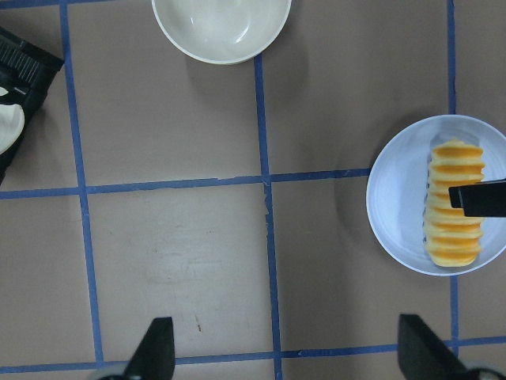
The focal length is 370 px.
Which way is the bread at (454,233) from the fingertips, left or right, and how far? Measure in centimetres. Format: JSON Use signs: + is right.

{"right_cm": 22.5}

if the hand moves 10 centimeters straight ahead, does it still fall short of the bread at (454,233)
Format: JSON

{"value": true}

